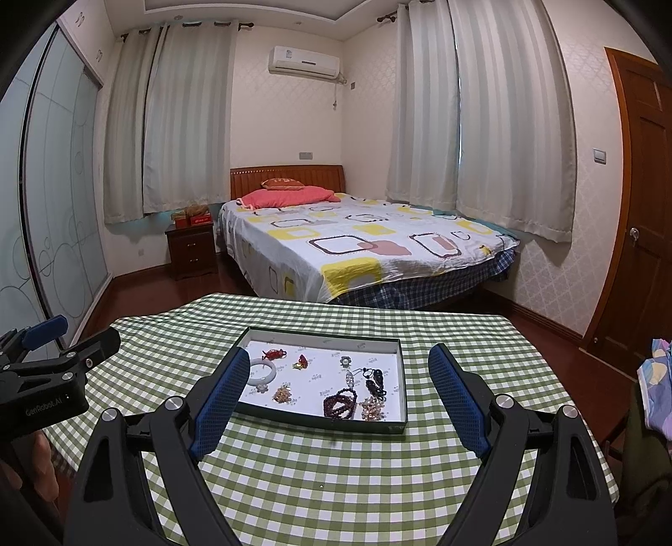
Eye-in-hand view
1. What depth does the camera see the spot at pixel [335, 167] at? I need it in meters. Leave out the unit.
2.954
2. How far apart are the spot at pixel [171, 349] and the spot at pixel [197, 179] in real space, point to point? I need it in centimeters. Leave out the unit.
219.8
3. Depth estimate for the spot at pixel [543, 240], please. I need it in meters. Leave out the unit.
1.280
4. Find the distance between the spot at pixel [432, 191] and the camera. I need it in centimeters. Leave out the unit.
189.0
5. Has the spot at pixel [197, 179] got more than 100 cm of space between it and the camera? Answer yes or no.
Yes
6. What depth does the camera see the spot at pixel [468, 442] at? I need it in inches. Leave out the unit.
2.7
